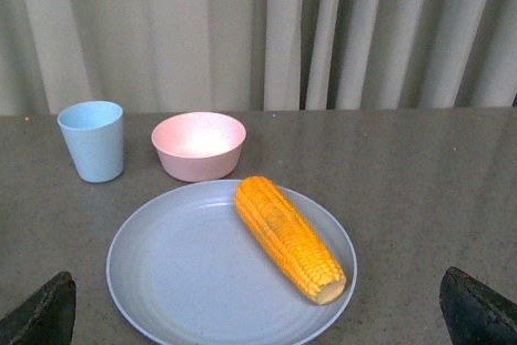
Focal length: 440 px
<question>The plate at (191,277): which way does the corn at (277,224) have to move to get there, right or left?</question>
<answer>left</answer>
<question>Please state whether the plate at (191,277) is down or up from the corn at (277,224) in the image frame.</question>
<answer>down</answer>
